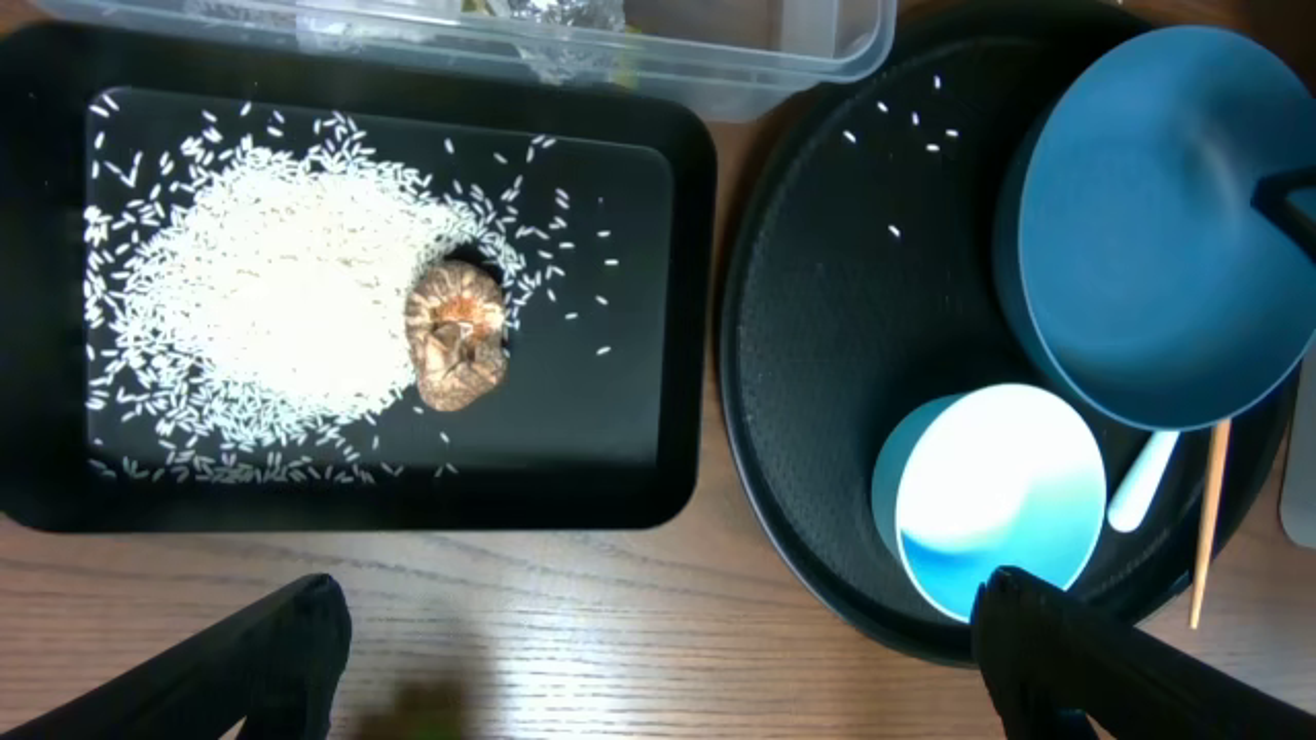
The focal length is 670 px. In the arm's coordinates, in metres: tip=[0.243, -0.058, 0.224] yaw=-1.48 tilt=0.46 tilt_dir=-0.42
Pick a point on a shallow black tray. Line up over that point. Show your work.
Shallow black tray: at (572, 451)
Going straight down, the gripper lands at: (547, 412)
Error right in the picture ~ 0.011 m
Error up in the picture ~ -0.019 m
Picture right, in the arm's axes = (cos(yaw), sin(yaw)) = (cos(-1.48), sin(-1.48)) = (0.091, -0.996)
Picture up, in the arm's axes = (-sin(yaw), cos(yaw)) = (0.996, 0.091)
Move = error right * picture right + error up * picture up = 0.011 * (0.091, -0.996) + (-0.019) * (0.996, 0.091) = (-0.018, -0.013) m
New position = tip + move = (0.243, -0.058) + (-0.018, -0.013) = (0.225, -0.071) m
Length of the move = sqrt((-0.018)**2 + (-0.013)**2) = 0.022 m
Already lined up (within 0.02 m)? 0.022 >= 0.02, so no
